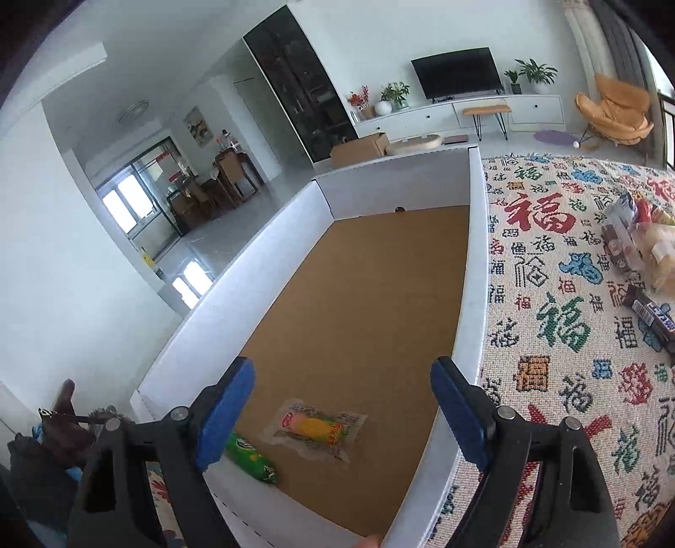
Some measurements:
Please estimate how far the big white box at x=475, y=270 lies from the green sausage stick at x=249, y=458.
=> 24.7 cm
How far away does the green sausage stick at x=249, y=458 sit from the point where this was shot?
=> 19.8 cm
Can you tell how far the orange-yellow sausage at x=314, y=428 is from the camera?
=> 21.4 cm
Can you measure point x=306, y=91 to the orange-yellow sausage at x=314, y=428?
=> 339.5 cm
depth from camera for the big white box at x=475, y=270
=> 14.9 cm
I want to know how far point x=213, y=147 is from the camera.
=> 371.0 cm
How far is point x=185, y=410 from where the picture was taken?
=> 6.8 cm
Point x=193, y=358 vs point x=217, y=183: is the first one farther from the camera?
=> No
